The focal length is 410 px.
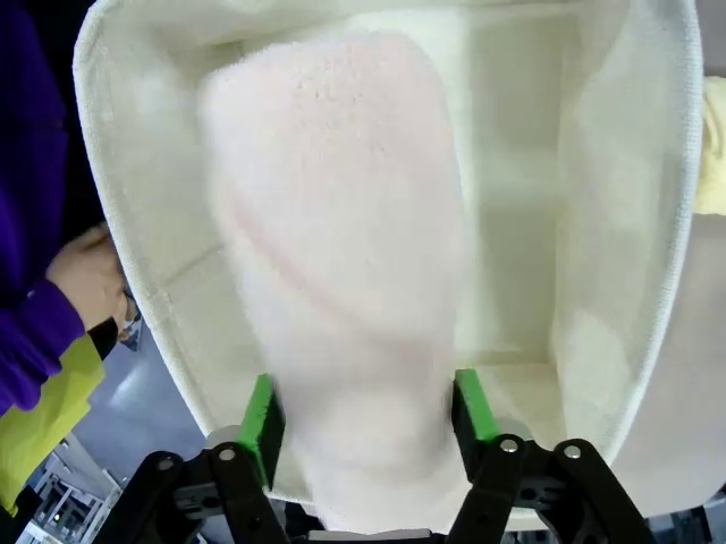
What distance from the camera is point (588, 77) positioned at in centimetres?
16.1

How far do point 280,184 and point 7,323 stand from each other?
432 mm

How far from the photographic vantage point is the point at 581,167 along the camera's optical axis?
190mm

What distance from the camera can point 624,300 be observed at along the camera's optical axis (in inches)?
5.92

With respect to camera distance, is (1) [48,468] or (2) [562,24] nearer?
(2) [562,24]

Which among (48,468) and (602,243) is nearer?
(602,243)

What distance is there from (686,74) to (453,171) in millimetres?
84

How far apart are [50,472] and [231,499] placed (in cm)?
470.3

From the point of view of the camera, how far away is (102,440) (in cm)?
230.1

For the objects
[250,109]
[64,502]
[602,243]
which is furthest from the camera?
[64,502]

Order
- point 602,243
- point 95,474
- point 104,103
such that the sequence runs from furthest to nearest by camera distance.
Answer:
point 95,474
point 602,243
point 104,103

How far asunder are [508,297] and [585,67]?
16.3cm

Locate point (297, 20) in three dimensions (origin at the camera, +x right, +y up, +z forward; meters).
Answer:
(-0.035, 0.139, 0.190)

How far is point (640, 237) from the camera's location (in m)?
0.134

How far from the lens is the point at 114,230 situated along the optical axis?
155 mm

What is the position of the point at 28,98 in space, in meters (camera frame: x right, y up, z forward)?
(-0.357, 0.194, 0.304)

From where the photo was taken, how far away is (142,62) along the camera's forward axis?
145mm

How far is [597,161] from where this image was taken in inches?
6.64

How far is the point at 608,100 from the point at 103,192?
0.219 metres

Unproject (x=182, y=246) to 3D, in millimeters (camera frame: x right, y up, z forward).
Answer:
(-89, 16, 190)

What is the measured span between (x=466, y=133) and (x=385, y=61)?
6.16 inches

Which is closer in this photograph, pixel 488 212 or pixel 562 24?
pixel 562 24

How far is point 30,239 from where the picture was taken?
354 mm
